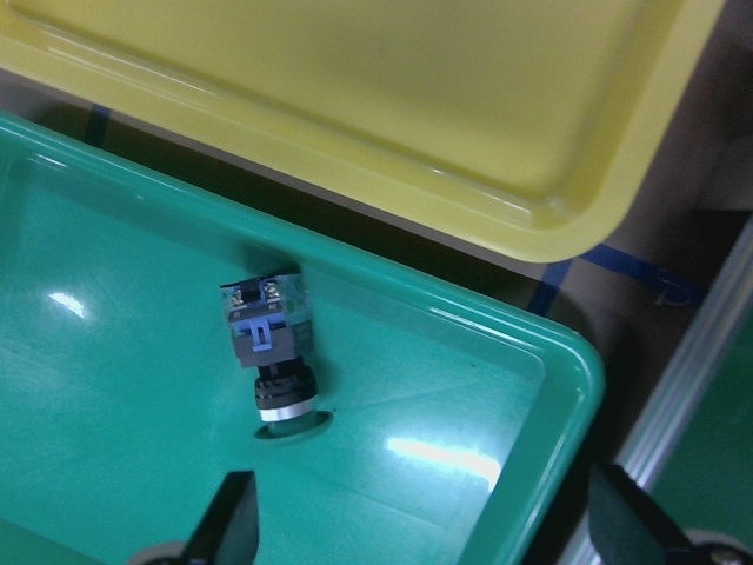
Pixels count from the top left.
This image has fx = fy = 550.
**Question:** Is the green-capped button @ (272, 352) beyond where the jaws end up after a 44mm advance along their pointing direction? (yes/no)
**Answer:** Yes.

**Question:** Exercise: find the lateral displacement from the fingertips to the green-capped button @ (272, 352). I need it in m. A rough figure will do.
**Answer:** That's 0.06m left.

